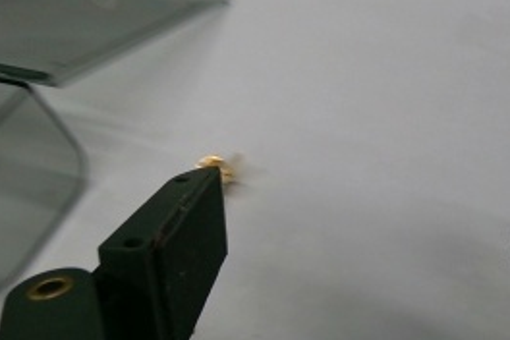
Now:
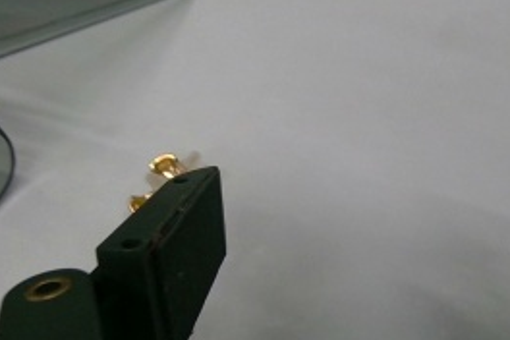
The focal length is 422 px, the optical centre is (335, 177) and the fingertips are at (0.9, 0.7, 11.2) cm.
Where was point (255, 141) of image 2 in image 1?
[287, 143]
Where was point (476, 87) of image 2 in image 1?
[492, 86]
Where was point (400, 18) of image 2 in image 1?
[419, 19]
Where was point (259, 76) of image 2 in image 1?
[288, 81]
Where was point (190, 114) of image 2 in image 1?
[229, 120]
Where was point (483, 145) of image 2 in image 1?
[498, 143]
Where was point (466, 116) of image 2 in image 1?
[482, 115]
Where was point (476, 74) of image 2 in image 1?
[492, 72]
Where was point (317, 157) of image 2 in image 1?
[341, 156]
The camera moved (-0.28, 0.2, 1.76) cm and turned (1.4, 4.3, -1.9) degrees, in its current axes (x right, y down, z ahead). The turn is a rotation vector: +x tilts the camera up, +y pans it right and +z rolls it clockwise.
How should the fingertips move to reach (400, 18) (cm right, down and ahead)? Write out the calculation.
In image 1: (419, 19)
Lens distortion: small
Corrected for the turn = (419, 19) rotated by (-1.4, -4.3, 1.9) degrees = (391, 35)
Shift in y = 35 - 18 = 17 px
Pixels from centre = 35 - 177 = -142 px
Depth = (focal length * move down - pixels from centre * move ahead) / shift = (422 * 0.2 - (-142) * 1.76) / 17 = (84.4 - (-249.92)) / 17 = 334.32 / 17 = 19.7 cm
Right of the camera = (x - centre x) * depth / focal length = (400 - 335) * 19.7 / 422 = 3.0 cm
Down from the camera = (y - centre y) * depth / focal length = (18 - 177) * 19.7 / 422 = -7.4 cm
From the fingertips = (right, down, depth) - fingertips = (3.0, -7.4, 19.7) - (0.9, 0.7, 11.2) = (2.1, -8.1, 8.5) cm
Would the fingertips close on that exact spot? no
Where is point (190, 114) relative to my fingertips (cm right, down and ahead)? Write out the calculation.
In image 1: (229, 120)
Lens distortion: small
Corrected for the turn = (229, 120) rotated by (-1.4, -4.3, 1.9) degrees = (197, 125)
Shift in y = 125 - 114 = 11 px
Pixels from centre = 125 - 177 = -52 px
Depth = (focal length * move down - pixels from centre * move ahead) / shift = (422 * 0.2 - (-52) * 1.76) / 11 = (84.4 - (-91.52)) / 11 = 175.92 / 11 = 16.0 cm
Right of the camera = (x - centre x) * depth / focal length = (190 - 335) * 16.0 / 422 = -5.5 cm
Down from the camera = (y - centre y) * depth / focal length = (114 - 177) * 16.0 / 422 = -2.4 cm
From the fingertips = (right, down, depth) - fingertips = (-5.5, -2.4, 16.0) - (0.9, 0.7, 11.2) = (-6.4, -3.1, 4.8) cm
Would the fingertips close on that exact spot? no
